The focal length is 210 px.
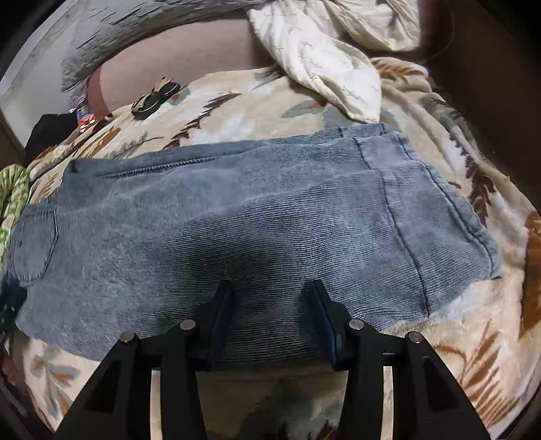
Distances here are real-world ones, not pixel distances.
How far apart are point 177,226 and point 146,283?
48mm

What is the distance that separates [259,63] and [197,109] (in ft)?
0.69

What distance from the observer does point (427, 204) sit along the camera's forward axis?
12.1 cm

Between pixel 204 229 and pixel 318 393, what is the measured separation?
12.4 centimetres

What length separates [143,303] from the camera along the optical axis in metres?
0.12

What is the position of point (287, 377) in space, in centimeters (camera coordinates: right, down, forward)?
(1.0, 7.8, 9.1)

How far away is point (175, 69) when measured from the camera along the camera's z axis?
31.7cm

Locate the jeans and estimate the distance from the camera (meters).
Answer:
(271, 217), 0.130 meters

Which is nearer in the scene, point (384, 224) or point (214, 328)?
point (214, 328)

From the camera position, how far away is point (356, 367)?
0.173 ft

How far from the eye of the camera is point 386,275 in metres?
0.11

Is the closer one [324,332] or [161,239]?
[324,332]

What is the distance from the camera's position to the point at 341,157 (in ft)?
0.52

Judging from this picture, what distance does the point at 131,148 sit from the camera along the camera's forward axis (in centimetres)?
23.7

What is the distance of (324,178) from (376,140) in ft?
0.26

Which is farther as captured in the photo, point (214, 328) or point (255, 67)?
point (255, 67)

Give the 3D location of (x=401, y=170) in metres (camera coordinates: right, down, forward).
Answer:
(0.108, -0.051, 0.140)

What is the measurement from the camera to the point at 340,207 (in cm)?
13.0
